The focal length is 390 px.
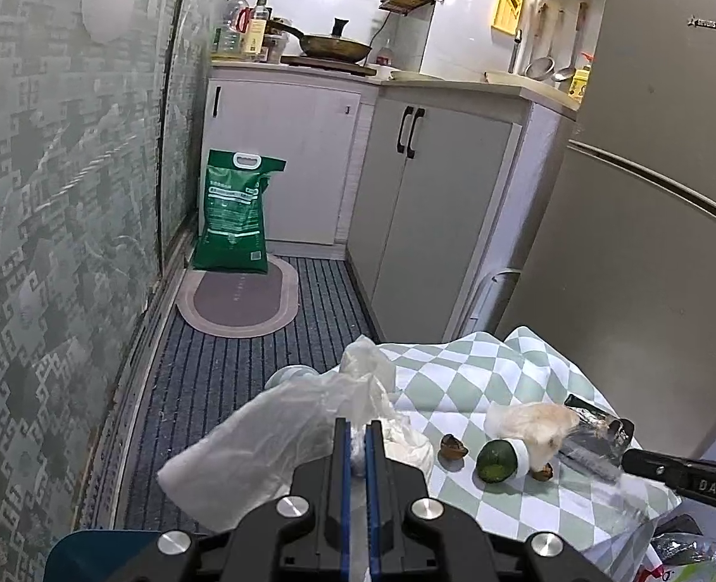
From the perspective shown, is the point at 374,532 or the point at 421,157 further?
the point at 421,157

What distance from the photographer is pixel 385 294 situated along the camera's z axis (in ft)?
3.450

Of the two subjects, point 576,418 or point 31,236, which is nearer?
point 576,418

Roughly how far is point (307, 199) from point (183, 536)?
1.410 meters

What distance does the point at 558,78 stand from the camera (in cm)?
101.8

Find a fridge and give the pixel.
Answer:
(697, 217)

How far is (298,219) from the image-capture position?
144.1 centimetres

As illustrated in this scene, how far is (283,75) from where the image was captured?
3.803 feet

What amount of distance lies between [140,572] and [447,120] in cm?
83.6

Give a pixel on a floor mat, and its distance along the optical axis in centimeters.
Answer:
[238,306], 114.0 centimeters

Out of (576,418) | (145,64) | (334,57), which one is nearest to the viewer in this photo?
(576,418)

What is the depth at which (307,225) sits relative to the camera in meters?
1.461

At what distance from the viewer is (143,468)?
1.970ft

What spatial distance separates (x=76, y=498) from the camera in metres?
0.380

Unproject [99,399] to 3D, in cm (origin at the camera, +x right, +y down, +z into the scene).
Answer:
(-43.1, 16.9, 52.3)

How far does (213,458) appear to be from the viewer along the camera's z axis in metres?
0.121

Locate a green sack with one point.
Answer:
[235,211]

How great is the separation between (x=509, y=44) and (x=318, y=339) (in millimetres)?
1301

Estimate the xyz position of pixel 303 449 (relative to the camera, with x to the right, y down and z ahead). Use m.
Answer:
(-0.019, 0.054, 0.125)

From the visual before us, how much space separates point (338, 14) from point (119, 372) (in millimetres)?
1661

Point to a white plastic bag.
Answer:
[273, 451]
